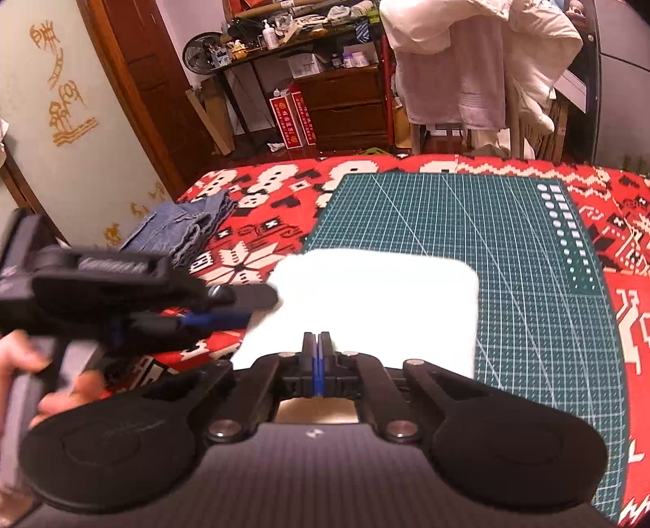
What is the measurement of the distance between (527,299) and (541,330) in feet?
0.097

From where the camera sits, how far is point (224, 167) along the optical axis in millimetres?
2139

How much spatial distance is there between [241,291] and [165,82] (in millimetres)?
2469

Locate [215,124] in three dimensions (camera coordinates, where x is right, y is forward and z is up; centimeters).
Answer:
(-81.6, 222.2, 118.4)

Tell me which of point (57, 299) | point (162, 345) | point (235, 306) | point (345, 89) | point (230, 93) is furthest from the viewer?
point (230, 93)

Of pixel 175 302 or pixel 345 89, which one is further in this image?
pixel 345 89

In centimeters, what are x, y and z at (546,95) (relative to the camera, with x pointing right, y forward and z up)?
(59.9, 50.4, 44.0)

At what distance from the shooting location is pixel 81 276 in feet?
0.359

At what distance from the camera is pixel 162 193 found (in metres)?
1.563

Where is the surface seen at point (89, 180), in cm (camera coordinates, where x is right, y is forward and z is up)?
(-110.0, 114.5, 42.4)

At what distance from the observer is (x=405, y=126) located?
1385mm

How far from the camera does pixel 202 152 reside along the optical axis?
7.451 ft

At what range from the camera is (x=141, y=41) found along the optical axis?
151.6 centimetres

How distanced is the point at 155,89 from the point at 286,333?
241.1 centimetres

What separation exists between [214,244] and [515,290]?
337 millimetres

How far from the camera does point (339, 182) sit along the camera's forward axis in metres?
0.392

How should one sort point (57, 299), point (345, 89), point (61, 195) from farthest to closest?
point (345, 89), point (61, 195), point (57, 299)

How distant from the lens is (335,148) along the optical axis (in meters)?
1.726

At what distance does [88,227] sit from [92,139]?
44.5 centimetres

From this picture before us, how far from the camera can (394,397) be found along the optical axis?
65 millimetres

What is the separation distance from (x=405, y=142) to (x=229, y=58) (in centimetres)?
125.0

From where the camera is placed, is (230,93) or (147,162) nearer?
(147,162)

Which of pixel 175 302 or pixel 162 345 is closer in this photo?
pixel 175 302
